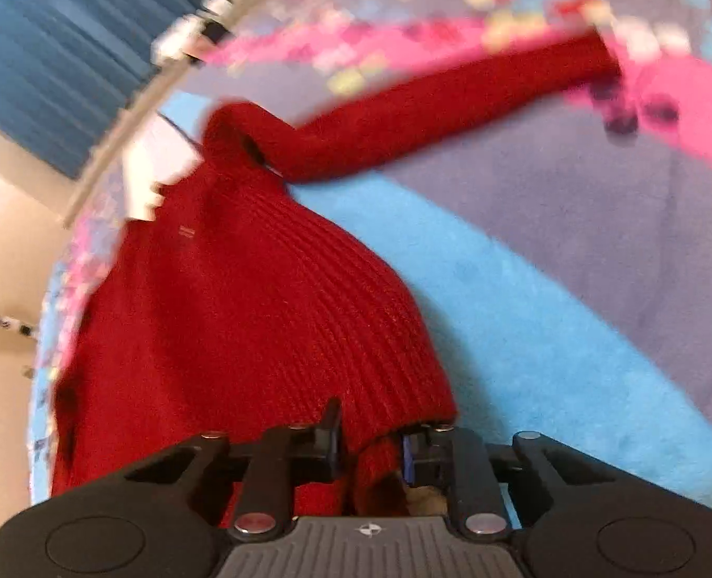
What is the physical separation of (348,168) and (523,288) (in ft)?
0.599

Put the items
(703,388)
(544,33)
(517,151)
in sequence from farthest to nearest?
(544,33) > (517,151) > (703,388)

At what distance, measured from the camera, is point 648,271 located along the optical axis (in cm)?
15.7

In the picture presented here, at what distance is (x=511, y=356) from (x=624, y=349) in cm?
5.8

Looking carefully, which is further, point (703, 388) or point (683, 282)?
point (683, 282)

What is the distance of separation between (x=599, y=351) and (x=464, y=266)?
0.092 metres

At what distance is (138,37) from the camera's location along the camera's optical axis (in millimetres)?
1754

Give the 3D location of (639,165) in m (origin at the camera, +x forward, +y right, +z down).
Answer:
(0.182, 0.168, -0.078)

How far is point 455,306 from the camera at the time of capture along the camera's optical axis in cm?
21.2

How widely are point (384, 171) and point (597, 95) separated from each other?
0.180 metres

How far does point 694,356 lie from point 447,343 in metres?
0.131

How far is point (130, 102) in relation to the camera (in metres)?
1.978

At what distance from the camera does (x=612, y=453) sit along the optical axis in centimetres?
13.3

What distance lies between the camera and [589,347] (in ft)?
0.527

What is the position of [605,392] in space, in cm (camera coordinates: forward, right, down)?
(14.7, 11.3, 4.5)

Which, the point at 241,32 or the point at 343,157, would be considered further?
the point at 241,32

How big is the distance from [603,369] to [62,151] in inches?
110.87

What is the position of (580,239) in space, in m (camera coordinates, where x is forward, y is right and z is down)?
(0.187, 0.121, -0.029)

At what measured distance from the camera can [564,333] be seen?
6.73 inches

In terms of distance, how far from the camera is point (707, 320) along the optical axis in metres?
0.130

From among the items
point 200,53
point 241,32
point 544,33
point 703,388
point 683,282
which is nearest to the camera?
point 703,388

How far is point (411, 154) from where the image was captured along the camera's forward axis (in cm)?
29.7

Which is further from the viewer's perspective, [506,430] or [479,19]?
[479,19]
